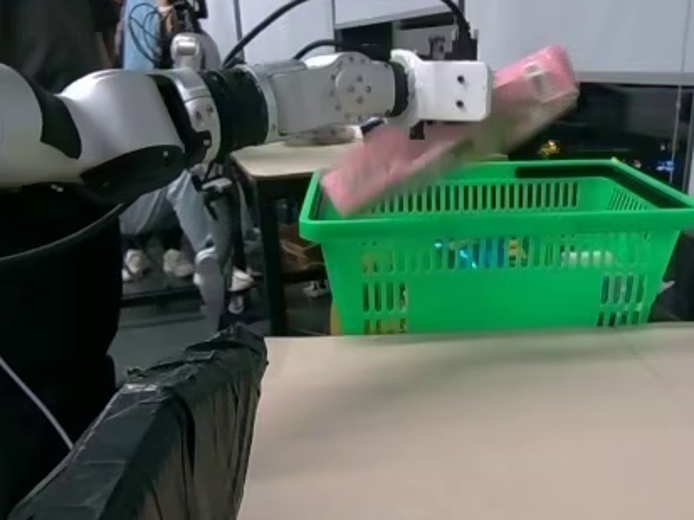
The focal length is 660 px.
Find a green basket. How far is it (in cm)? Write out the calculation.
Pixel: (504, 243)
Edges: (324, 252), (676, 240)
Span in pixels = √((676 − 324)² + (252 − 240)²) = 352 px
Physical span ≈ 34.2 cm
Distance = focal length × physical span / span in pixels = 660 × 34.2 / 352 = 64.1 cm
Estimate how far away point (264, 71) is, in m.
0.457
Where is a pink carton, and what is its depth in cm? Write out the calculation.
Pixel: (535, 90)
Edges: (328, 194), (574, 77)
Span in pixels = √((574 − 328)² + (194 − 77)²) = 272 px
Physical span ≈ 23.2 cm
Distance = focal length × physical span / span in pixels = 660 × 23.2 / 272 = 56.3 cm
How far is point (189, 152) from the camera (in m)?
0.416
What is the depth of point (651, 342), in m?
0.637
